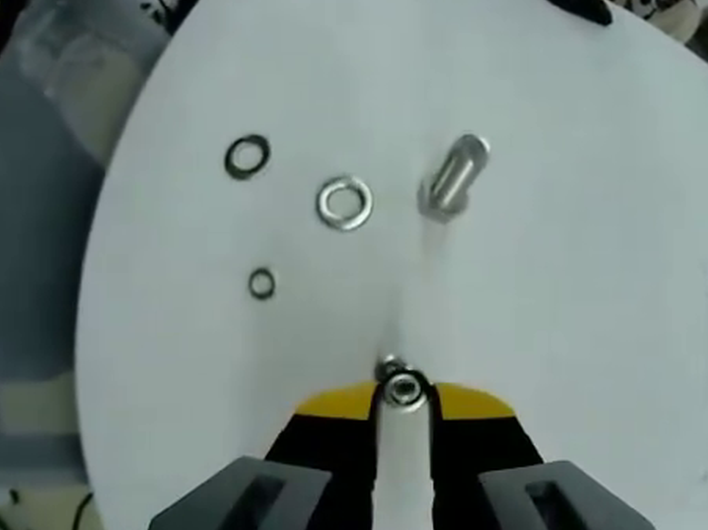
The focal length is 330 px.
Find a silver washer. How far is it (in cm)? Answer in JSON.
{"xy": [339, 223], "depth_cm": 20.0}
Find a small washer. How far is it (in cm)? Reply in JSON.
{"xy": [242, 173], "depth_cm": 20.3}
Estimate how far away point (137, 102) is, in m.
0.213
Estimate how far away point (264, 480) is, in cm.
5.0
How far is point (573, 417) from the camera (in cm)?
18.3
